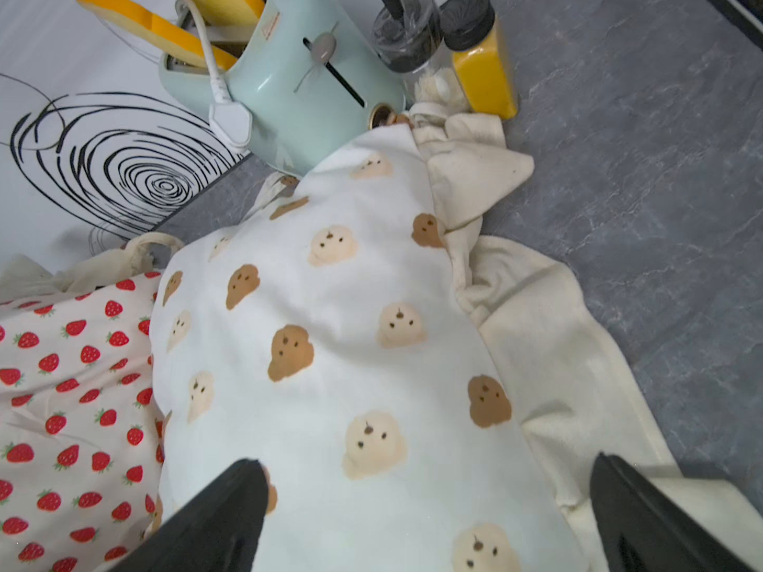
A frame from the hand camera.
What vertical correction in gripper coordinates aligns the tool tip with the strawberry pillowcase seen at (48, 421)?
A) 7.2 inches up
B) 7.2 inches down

B) 7.2 inches down

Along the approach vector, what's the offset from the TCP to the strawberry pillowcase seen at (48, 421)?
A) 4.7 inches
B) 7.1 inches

B) 7.1 inches

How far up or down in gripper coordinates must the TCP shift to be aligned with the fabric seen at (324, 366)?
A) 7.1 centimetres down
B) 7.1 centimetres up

A) 7.1 centimetres down

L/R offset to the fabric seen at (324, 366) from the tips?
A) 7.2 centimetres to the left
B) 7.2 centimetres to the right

A) 7.2 centimetres to the left

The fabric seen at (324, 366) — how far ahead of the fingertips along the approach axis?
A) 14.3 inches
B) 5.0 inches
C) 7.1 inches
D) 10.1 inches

B) 5.0 inches

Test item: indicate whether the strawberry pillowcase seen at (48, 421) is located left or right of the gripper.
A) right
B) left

B) left

